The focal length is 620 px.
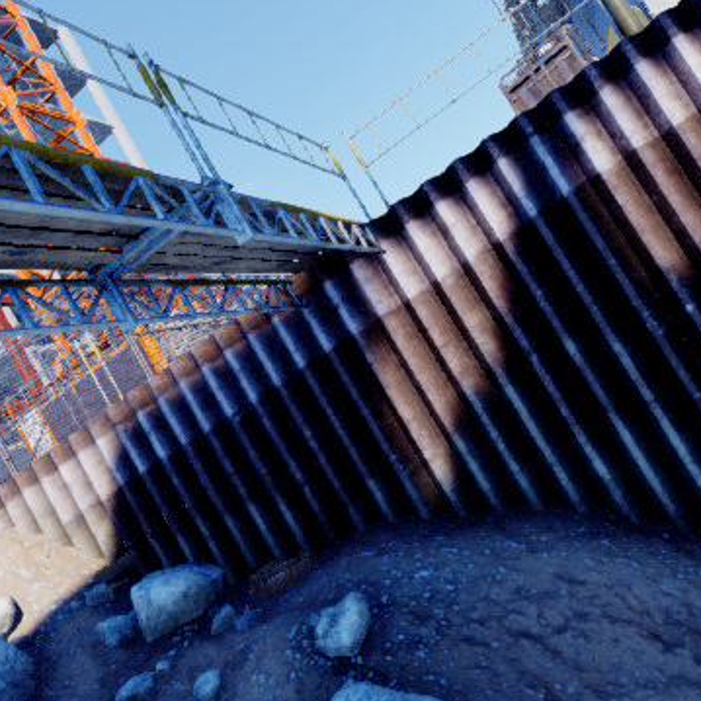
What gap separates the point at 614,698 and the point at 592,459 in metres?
2.95

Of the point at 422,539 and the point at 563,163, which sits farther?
the point at 422,539

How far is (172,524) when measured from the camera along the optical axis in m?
10.7

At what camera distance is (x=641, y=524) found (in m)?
7.84

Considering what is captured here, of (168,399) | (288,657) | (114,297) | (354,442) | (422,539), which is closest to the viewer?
(114,297)

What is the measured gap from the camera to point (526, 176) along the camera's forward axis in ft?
26.4

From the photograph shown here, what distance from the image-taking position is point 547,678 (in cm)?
615

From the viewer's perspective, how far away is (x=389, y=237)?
8.85m

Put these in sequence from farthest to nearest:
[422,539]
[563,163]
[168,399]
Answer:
[168,399], [422,539], [563,163]

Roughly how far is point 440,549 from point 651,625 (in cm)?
268

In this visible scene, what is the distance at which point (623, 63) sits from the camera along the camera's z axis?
741 centimetres

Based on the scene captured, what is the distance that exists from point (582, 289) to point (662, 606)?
3.83m

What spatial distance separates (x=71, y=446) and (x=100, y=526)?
149cm

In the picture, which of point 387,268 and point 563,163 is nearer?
point 563,163

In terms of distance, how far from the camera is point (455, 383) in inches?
341

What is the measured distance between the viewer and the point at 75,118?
19639 mm

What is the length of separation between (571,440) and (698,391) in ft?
5.61

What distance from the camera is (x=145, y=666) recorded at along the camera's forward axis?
27.1 ft

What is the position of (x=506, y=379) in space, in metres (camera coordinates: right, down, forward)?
(2.16, 0.40, 8.33)

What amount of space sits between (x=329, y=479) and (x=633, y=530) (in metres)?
4.35

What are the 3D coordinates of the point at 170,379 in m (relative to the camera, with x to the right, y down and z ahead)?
(-2.87, 0.47, 10.60)

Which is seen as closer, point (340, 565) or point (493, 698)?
point (493, 698)

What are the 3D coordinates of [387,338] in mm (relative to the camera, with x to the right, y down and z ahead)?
(586, -172, 9033)
